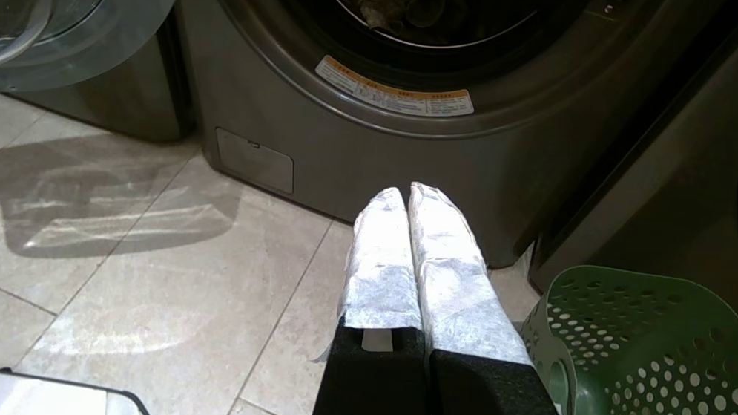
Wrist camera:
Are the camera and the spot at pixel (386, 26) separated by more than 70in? no
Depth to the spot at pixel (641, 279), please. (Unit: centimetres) 61.3cm
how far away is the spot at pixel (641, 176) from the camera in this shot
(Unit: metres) 0.663m
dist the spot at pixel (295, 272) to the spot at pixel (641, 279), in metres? 0.594m
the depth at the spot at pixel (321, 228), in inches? 39.7in
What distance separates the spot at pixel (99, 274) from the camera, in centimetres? 87.8cm
